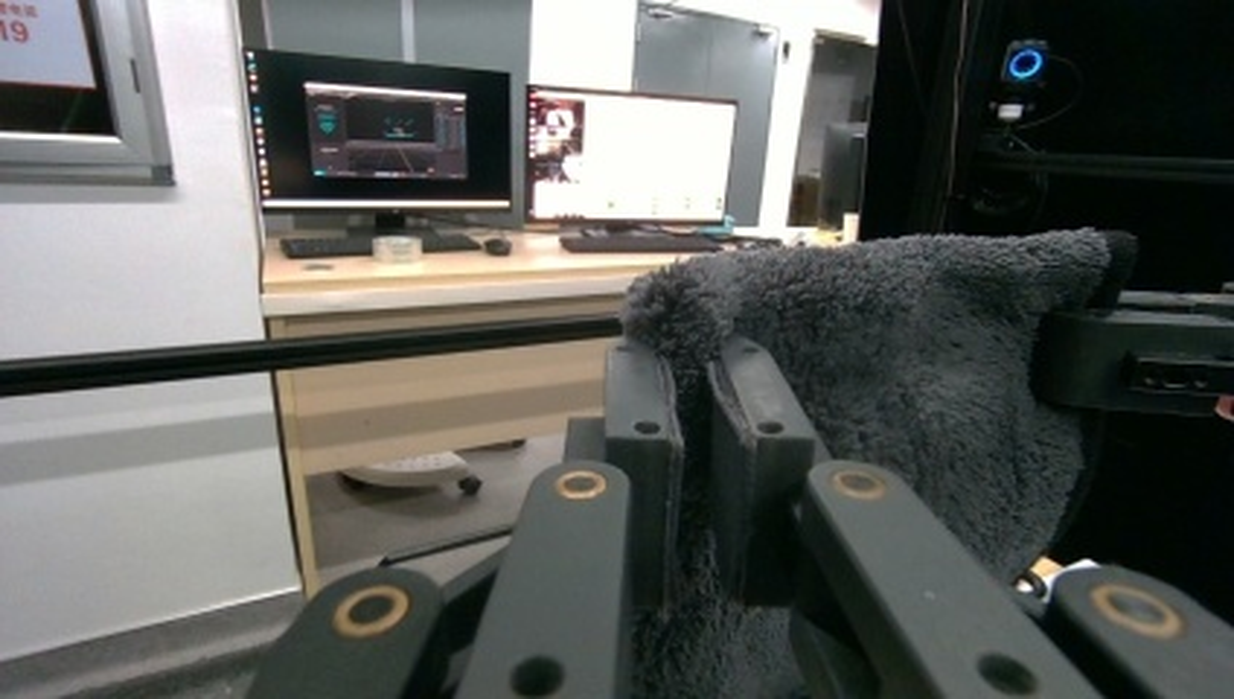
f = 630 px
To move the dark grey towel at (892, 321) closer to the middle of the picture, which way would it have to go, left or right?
Left.
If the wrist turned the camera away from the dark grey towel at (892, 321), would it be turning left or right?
Left.
